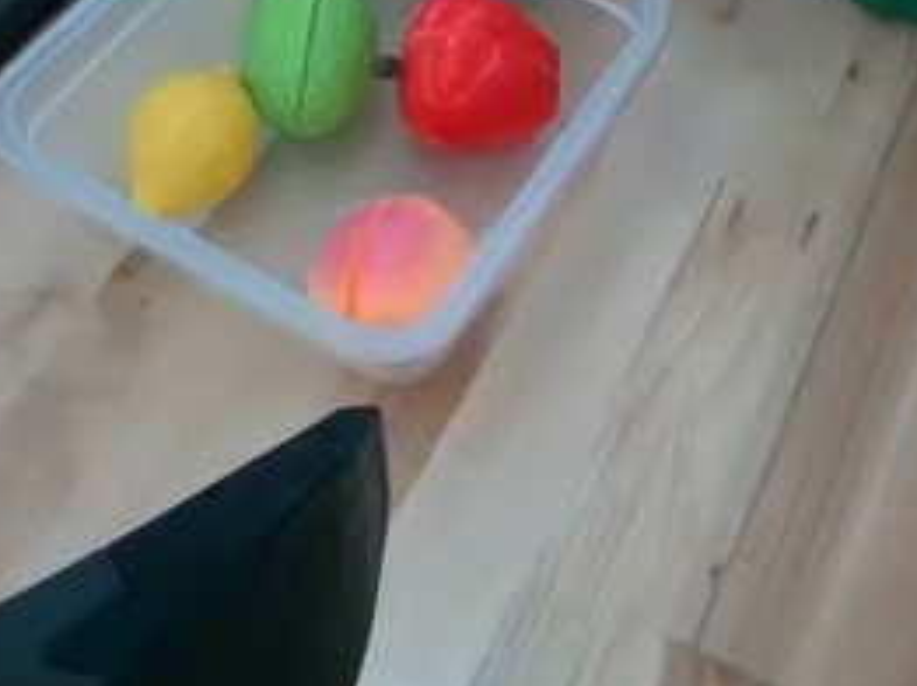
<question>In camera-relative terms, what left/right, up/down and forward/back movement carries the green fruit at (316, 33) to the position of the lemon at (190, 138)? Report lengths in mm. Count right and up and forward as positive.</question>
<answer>(-39, -38, -16)</answer>
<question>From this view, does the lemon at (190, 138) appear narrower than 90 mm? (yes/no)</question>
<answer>Yes</answer>
